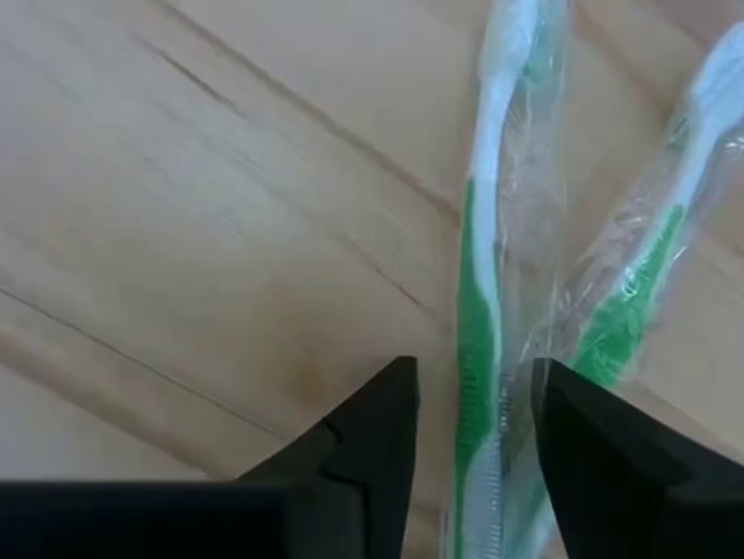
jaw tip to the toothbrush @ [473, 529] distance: 3.1 centimeters
